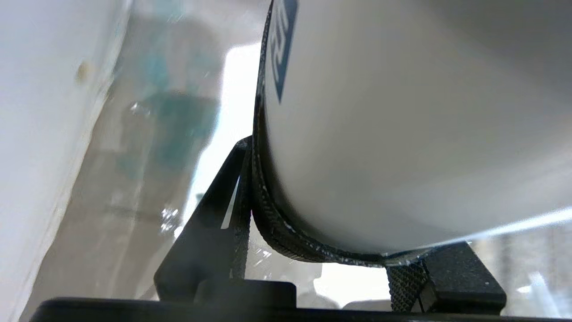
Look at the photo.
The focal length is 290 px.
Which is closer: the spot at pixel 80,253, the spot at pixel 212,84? The spot at pixel 80,253
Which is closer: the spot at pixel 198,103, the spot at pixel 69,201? The spot at pixel 69,201
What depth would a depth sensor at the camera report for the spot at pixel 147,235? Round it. 10 in
